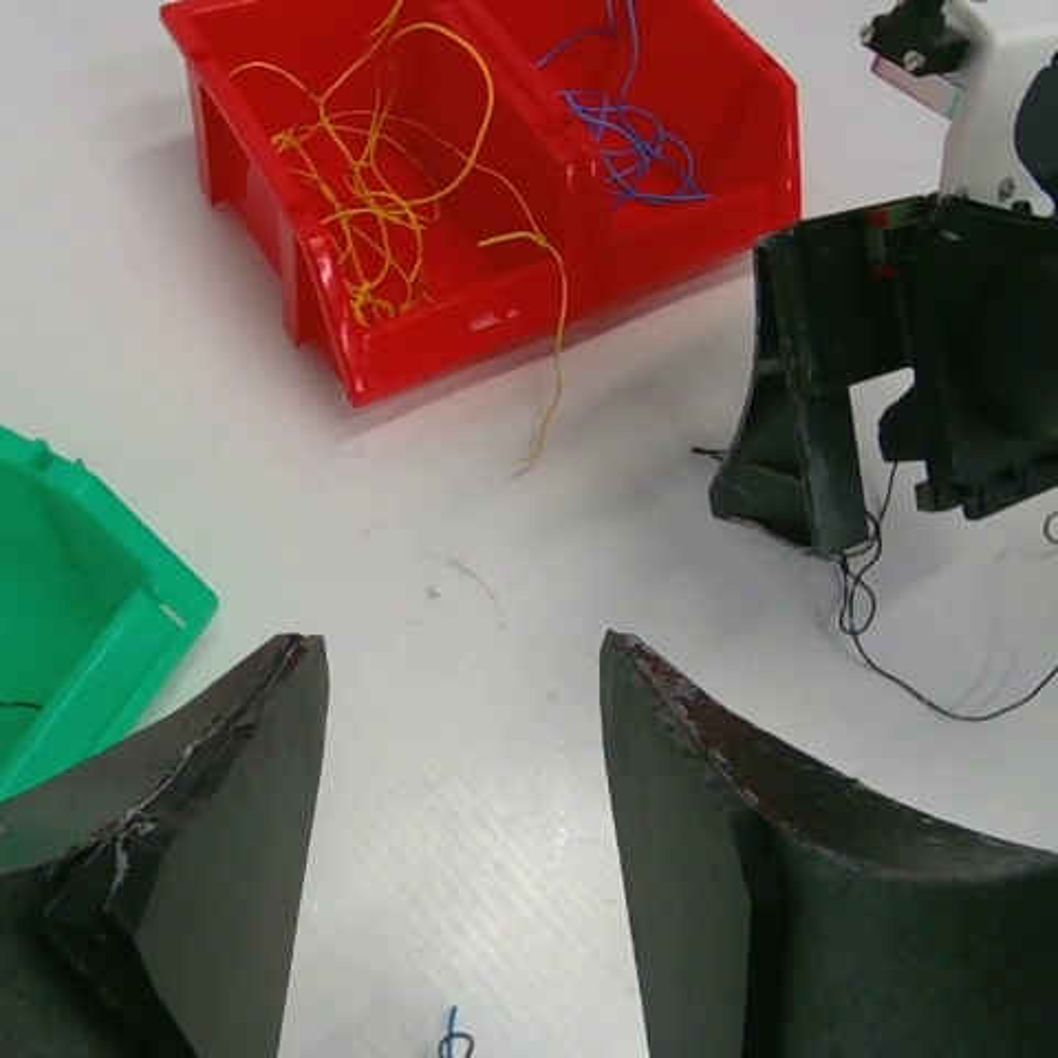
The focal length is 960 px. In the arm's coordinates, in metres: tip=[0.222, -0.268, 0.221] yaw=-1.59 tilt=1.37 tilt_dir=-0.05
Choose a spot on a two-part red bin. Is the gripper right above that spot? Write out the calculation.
Two-part red bin: at (715, 89)
Spot straight below the gripper: (385, 874)
Offset right in the image ≈ 0.137 m
Offset up in the image ≈ 0.352 m
Image right, in the arm's axes = (cos(yaw), sin(yaw)) = (cos(-1.59), sin(-1.59)) = (-0.019, -1.000)
Image up, in the arm's axes = (-sin(yaw), cos(yaw)) = (1.000, -0.019)
Move = offset right · image right + offset up · image up = 0.137 · (-0.019, -1.000) + 0.352 · (1.000, -0.019) = (0.349, -0.144) m
Target = tip + move = (0.222, -0.268) + (0.349, -0.144) = (0.571, -0.412) m
Length of the move = √(0.349² + (-0.144)²) = 0.378 m
Lined up (within 0.02 m)? 0.378 ≥ 0.02, so no
